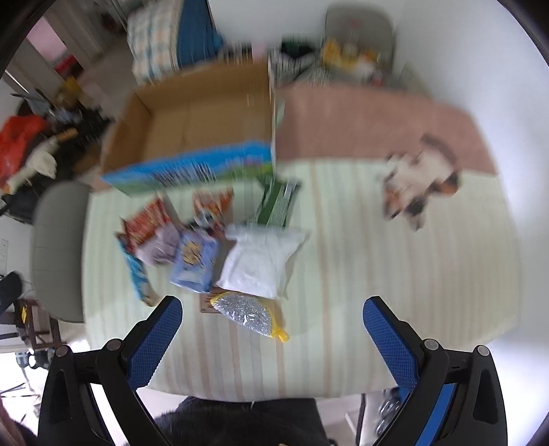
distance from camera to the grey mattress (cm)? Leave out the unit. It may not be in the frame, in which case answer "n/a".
n/a
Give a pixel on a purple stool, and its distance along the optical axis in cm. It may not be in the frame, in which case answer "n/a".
n/a
how much behind the surface at (197, 234) is the surface at (388, 116)
[cm] Leave out the unit.
6.6
At which pixel can you see the white bag, and how far away, in cm? It may not be in the frame, in which case answer "n/a".
(260, 260), 35.3 centimetres
Does the camera see the surface at (191, 78) at a greater distance than the pink mat at (373, 127)? It may not be in the frame, in which case answer "n/a".
No
